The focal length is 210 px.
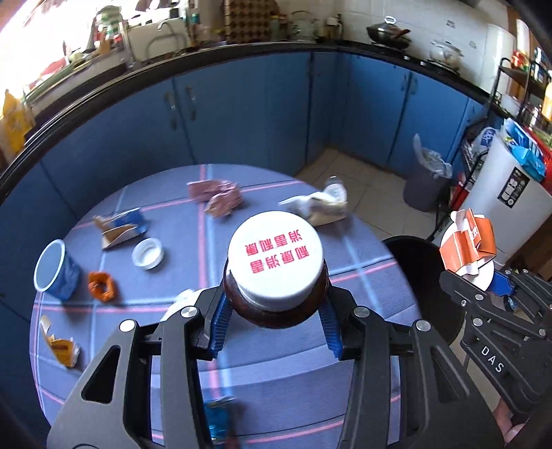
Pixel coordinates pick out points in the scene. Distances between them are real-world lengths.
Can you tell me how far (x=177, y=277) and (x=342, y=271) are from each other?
18.6 centimetres

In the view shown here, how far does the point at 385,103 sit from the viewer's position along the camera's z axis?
1.01 metres

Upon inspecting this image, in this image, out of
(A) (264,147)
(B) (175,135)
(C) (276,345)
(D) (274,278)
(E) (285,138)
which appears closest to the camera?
(D) (274,278)

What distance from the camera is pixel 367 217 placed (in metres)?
1.07

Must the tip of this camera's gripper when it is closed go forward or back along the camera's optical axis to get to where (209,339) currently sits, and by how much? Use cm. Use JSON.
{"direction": "back", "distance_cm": 6.5}

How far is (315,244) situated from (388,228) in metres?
1.12

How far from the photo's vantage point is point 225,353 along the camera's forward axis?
0.552 ft

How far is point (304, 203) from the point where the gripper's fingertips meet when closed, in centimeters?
11.3

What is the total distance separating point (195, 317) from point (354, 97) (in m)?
1.42

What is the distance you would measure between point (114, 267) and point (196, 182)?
0.17 metres

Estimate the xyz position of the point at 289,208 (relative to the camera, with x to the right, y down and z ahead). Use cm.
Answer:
(1.8, -1.7, 26.1)

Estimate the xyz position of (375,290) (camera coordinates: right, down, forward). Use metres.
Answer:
(0.108, 0.074, 0.205)

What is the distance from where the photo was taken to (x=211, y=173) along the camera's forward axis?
1.101 ft

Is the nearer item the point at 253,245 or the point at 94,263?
the point at 253,245

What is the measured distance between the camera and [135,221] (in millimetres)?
258

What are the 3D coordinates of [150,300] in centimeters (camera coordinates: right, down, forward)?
(-14.0, 8.8, 20.0)

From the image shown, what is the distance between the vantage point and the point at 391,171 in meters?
1.33

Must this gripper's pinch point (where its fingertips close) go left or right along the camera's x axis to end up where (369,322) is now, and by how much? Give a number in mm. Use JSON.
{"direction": "right", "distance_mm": 35}

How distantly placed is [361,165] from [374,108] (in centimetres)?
42.7

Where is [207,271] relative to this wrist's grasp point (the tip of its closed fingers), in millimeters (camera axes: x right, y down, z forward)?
(-75, 20, 95)

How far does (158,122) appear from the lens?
1.416ft

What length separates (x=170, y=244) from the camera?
249 millimetres

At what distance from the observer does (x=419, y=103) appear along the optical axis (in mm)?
870

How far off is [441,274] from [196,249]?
0.26 metres

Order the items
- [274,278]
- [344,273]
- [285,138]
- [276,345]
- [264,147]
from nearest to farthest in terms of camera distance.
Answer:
1. [274,278]
2. [276,345]
3. [344,273]
4. [264,147]
5. [285,138]

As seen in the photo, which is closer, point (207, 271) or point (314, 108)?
point (207, 271)
